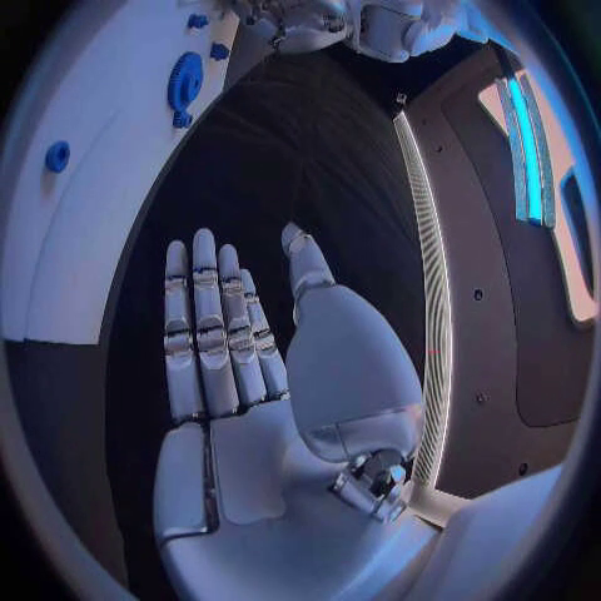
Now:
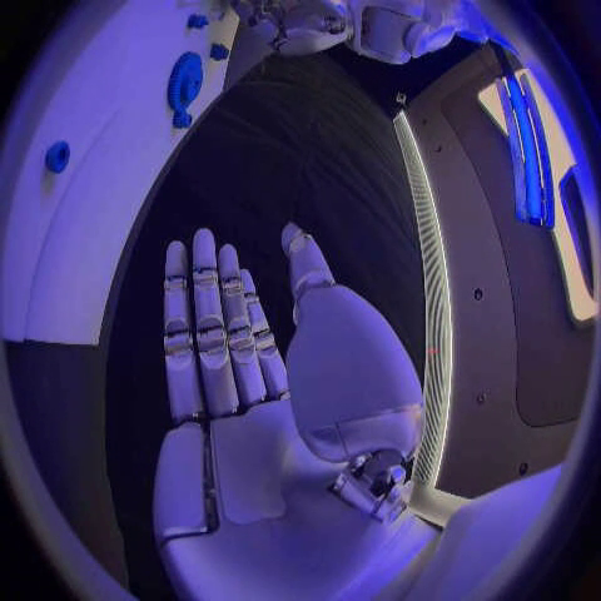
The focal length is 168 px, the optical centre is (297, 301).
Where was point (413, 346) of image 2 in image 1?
[413, 346]
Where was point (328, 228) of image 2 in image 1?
[329, 228]
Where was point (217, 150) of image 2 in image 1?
[217, 150]
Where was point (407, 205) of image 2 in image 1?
[407, 205]
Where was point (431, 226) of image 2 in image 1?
[431, 225]
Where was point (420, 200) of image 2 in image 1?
[420, 200]
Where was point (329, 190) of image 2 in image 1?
[330, 190]
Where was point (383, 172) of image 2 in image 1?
[383, 172]
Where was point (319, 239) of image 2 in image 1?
[320, 239]
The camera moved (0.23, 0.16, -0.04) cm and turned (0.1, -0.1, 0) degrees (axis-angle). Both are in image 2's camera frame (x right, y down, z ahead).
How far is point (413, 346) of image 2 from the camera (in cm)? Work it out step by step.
Same point in image 1: (413, 346)
Lens distortion: too large to triangulate
Depth ~ 96.3 cm
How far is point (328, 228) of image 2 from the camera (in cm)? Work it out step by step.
Same point in image 1: (329, 228)
Lens distortion: too large to triangulate
Depth ~ 74.6 cm
